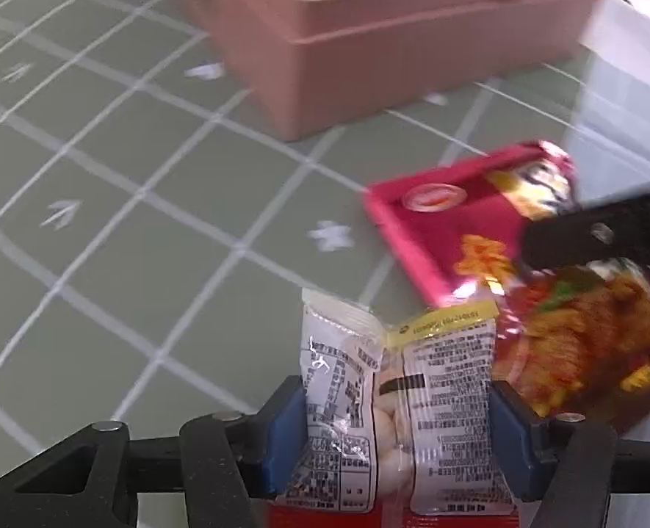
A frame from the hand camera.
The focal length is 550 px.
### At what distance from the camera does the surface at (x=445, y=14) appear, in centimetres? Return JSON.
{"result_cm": 21.0}

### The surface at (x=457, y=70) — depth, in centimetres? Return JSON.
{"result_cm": 24.5}

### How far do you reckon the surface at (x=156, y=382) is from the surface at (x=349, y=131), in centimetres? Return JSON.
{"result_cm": 13.0}

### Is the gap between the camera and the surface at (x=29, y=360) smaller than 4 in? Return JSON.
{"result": false}

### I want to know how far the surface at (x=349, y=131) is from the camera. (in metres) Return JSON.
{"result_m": 0.229}

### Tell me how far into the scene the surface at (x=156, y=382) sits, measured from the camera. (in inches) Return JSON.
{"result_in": 6.4}

